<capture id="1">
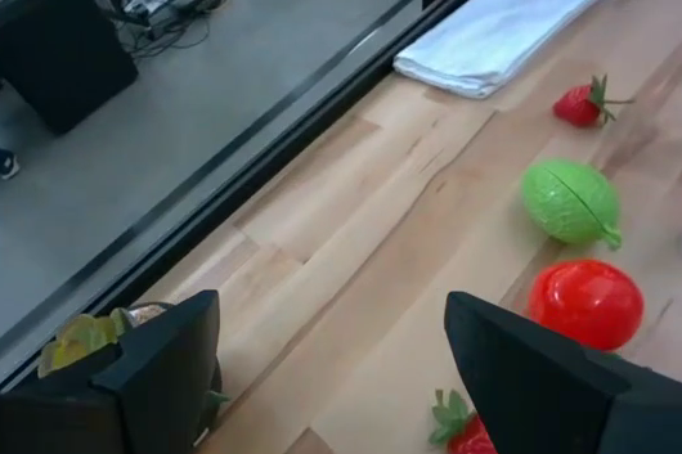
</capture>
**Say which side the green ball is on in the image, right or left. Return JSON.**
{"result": "right"}

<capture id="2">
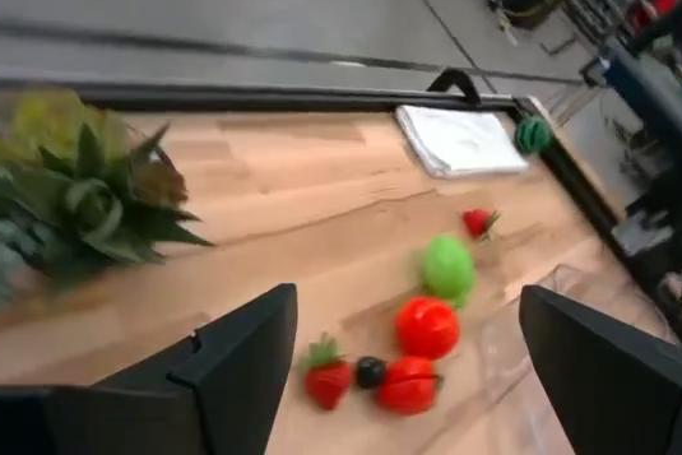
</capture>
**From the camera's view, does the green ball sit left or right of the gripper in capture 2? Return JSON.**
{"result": "right"}

